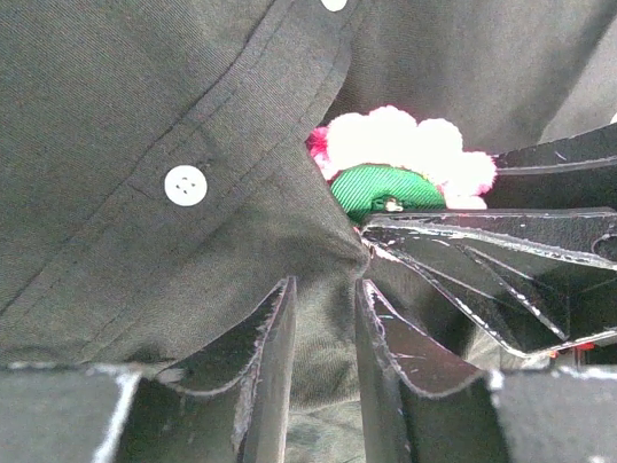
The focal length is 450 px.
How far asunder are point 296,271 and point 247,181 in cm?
4.0

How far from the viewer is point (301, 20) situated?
13.9cm

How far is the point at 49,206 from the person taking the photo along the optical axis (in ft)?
0.379

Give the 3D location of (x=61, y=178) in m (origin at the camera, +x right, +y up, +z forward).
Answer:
(-0.062, 0.013, 0.115)

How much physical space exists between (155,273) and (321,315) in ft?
0.213

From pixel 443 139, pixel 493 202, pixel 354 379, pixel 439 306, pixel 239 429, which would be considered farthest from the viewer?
pixel 439 306

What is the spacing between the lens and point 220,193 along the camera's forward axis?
140 millimetres

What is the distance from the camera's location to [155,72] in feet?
0.394

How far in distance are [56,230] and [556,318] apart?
0.158 meters

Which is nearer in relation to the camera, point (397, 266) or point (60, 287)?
point (60, 287)

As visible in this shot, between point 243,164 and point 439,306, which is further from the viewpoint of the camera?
point 439,306

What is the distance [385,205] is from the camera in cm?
15.8

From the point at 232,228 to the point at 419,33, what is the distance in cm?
10.7

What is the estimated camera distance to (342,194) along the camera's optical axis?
158mm

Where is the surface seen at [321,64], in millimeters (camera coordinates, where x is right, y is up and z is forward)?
(4, 54, 146)

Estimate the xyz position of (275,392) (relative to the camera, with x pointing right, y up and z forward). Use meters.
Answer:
(-0.007, -0.037, 0.102)

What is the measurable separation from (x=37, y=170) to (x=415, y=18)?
0.141m

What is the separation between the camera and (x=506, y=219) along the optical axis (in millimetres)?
140

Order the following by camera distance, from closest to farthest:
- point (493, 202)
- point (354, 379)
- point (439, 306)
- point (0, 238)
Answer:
point (0, 238), point (493, 202), point (354, 379), point (439, 306)

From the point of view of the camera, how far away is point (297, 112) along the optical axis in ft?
0.473

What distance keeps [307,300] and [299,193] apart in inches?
1.65

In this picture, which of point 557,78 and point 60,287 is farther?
point 557,78

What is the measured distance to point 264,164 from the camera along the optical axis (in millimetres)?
144
